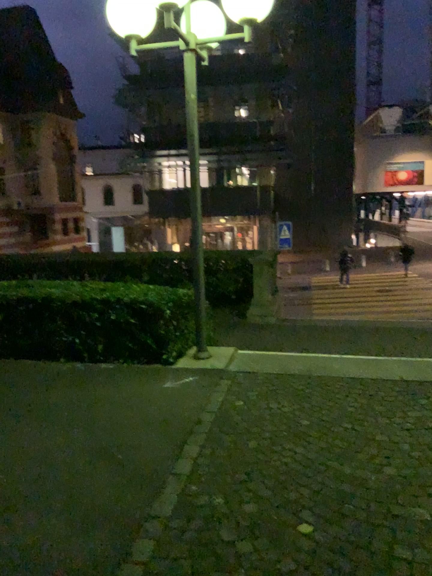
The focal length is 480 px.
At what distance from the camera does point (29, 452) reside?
10.9 feet

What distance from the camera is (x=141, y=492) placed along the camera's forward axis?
109 inches

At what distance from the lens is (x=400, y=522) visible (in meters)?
2.47

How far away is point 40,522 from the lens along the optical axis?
2.55m

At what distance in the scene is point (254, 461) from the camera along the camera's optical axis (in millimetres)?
3115

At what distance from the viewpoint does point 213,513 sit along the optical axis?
2.58 m

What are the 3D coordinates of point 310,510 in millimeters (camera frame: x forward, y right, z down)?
(2578, 513, 1231)

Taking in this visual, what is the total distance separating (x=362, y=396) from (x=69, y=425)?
2.45 metres

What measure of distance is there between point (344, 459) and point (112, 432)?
5.49 ft

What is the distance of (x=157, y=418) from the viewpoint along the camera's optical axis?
3.80m

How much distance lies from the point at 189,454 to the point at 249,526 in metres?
0.84

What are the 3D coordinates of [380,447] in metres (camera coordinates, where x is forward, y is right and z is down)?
(3.26, 1.12, 1.13)

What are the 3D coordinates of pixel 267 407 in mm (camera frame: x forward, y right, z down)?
(3980, 437, 1042)

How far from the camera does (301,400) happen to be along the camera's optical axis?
13.5ft

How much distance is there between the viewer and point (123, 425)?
3.70 metres
